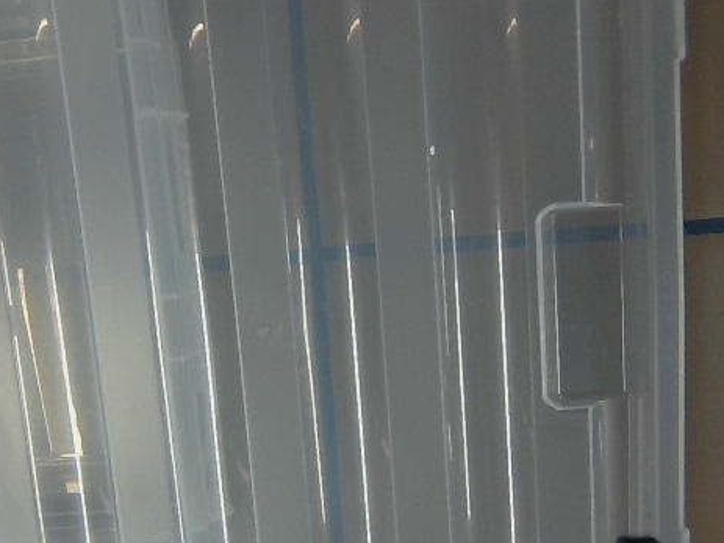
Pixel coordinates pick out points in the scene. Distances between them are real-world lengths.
Operator: Please determine how far apart pixel 702,398 and pixel 496,518 are.
Robot: ~16.3 cm
Operator: Looking at this photo, what's the depth of pixel 329,426?
Robot: ~49.7 cm
Operator: Find the real distance, not the image one, between pixel 193,160 and pixel 594,215.
Robot: ~26.5 cm
Operator: How distant is pixel 329,426 from pixel 441,135?
Robot: ~20.9 cm
Operator: Let me know the depth of pixel 702,398.
Robot: ~49.9 cm
Operator: Along the viewing direction, how far away is pixel 387,390?
Robot: ~49.5 cm
